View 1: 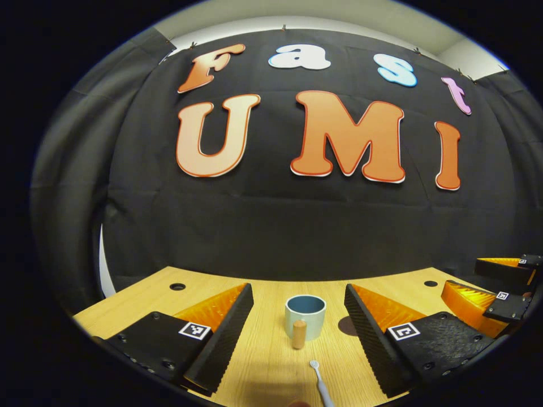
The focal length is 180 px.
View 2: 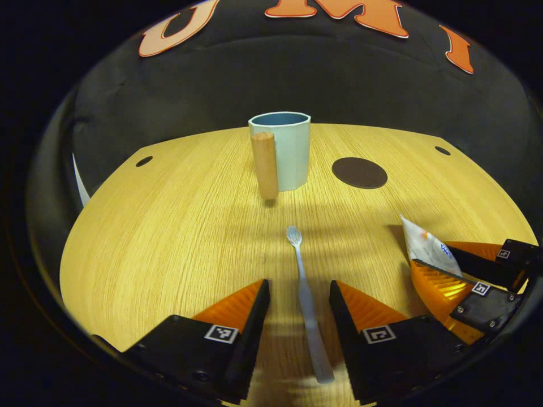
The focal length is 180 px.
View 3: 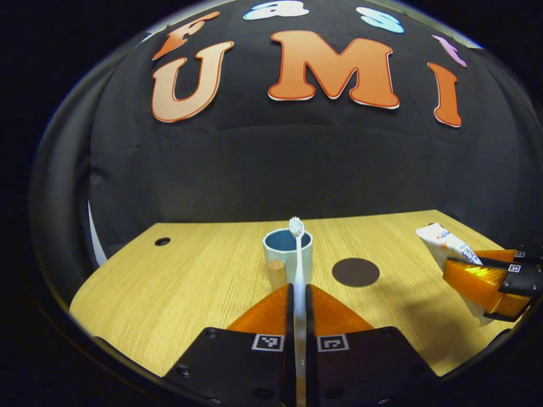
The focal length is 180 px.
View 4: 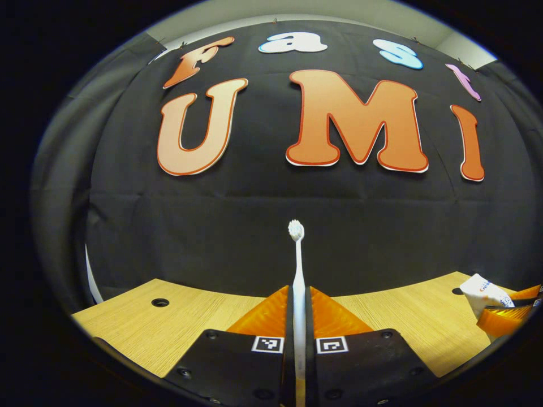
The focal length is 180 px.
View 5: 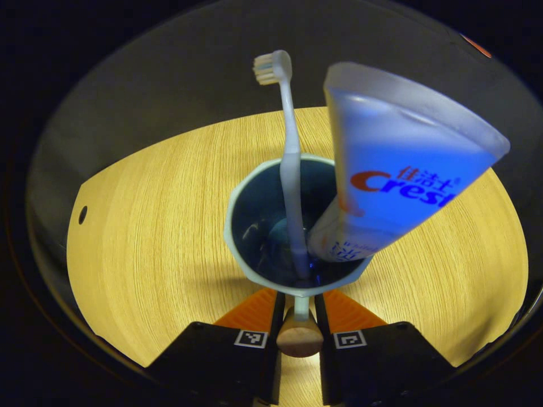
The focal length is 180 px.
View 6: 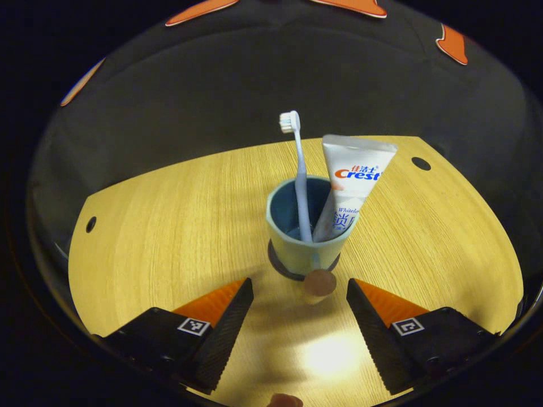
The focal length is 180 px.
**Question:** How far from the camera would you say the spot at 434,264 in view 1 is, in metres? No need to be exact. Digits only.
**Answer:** 0.50

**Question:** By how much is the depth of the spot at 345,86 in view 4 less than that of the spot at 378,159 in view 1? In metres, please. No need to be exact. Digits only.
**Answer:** 0.12

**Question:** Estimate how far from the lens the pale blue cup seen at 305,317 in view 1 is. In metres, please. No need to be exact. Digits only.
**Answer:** 0.28

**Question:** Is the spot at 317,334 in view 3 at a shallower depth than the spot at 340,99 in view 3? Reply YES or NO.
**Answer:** YES

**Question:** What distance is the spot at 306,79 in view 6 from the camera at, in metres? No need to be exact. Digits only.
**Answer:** 0.27

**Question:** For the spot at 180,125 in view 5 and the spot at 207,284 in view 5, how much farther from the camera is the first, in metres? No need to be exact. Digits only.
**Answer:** 0.10

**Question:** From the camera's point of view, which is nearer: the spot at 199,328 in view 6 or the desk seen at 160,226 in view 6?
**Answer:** spot at 199,328 in view 6

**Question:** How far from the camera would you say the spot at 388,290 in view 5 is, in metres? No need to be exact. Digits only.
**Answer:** 0.18

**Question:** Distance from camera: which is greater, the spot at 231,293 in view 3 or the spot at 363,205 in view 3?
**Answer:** spot at 363,205 in view 3

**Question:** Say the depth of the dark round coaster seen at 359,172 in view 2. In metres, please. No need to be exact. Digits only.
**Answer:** 0.25

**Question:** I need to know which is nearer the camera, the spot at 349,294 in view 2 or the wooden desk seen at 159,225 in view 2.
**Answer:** spot at 349,294 in view 2

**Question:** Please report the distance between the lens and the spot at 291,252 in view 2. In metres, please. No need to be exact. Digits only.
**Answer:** 0.17

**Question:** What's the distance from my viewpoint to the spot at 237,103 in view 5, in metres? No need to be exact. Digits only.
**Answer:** 0.30

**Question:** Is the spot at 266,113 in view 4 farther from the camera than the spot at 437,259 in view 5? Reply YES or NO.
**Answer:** YES

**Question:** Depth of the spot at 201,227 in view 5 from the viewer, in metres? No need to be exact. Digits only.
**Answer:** 0.27

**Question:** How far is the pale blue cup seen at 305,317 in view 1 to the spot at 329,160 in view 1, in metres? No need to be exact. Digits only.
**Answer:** 0.48

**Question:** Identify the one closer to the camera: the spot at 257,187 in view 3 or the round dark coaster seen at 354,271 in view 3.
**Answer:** round dark coaster seen at 354,271 in view 3

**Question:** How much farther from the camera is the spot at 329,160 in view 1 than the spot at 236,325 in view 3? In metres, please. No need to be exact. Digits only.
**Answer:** 0.45

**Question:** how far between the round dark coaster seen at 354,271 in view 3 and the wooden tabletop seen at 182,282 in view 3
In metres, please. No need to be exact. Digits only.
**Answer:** 0.37

